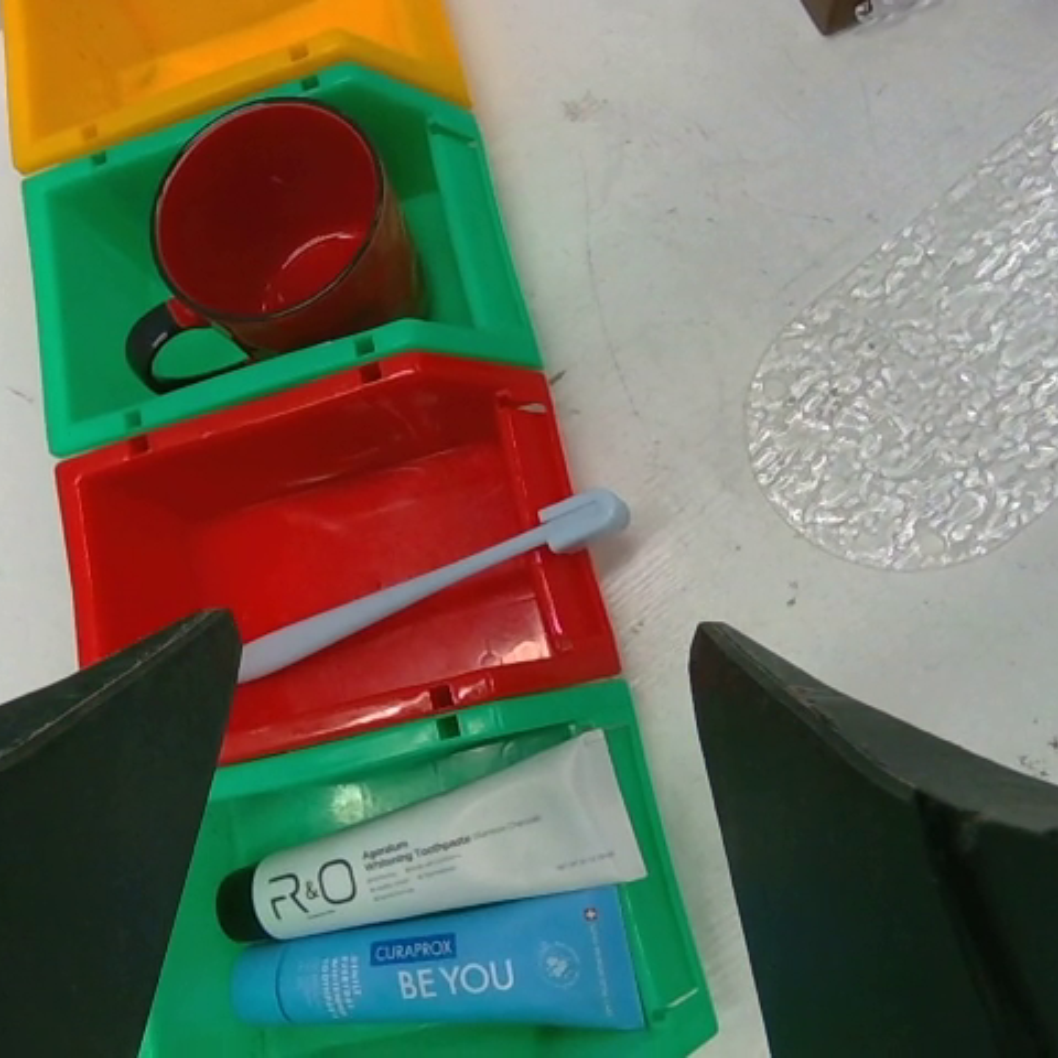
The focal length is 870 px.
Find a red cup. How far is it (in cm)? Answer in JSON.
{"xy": [285, 221], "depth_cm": 36.4}
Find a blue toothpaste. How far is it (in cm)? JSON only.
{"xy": [441, 973], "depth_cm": 29.1}
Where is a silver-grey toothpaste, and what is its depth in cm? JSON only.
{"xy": [450, 856], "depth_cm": 29.5}
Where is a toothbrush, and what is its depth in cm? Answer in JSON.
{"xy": [452, 574], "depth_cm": 31.8}
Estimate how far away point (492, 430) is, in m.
0.36
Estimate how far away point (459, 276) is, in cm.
33.7
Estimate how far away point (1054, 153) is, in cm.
34.5
